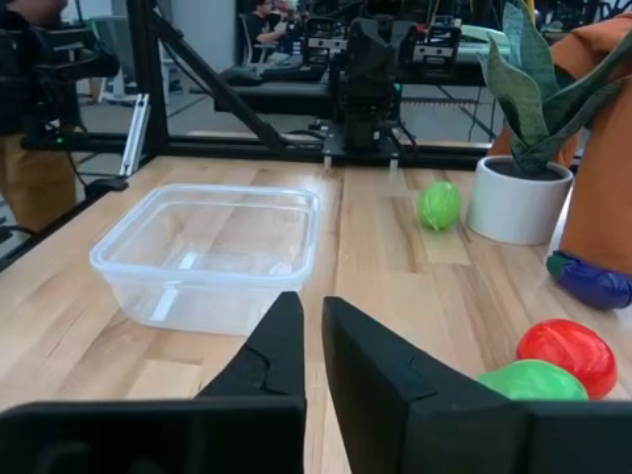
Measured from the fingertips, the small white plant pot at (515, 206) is four hundred thirty-seven millimetres away.
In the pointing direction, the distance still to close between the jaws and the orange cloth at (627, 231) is two hundred fifty-seven millimetres.
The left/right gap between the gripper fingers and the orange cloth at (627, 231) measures three hundred six millimetres right.
